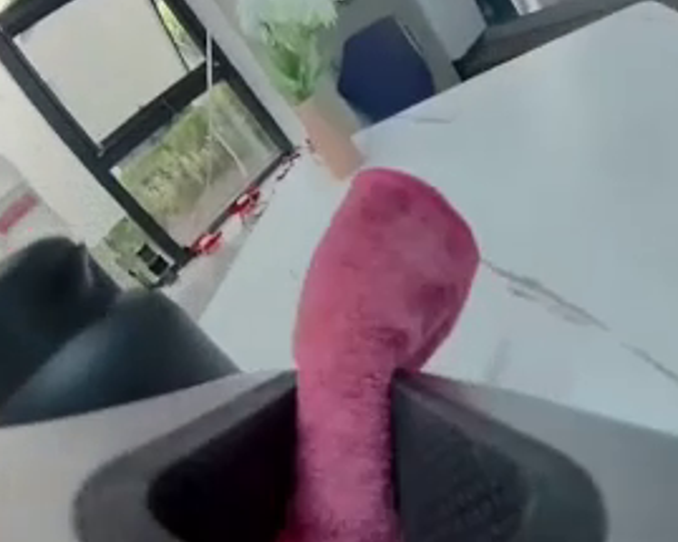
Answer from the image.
foreground pick, the cloth near column 371, row 376 vs the spot at pixel column 323, row 18:
The cloth near column 371, row 376.
estimated depth of the spot at pixel column 31, row 139:
144.9 cm.
camera range to the spot at pixel column 454, row 197:
37.7 cm.
straight-line distance the spot at pixel column 31, row 139 to the cloth near column 371, row 376:
208.8 cm.
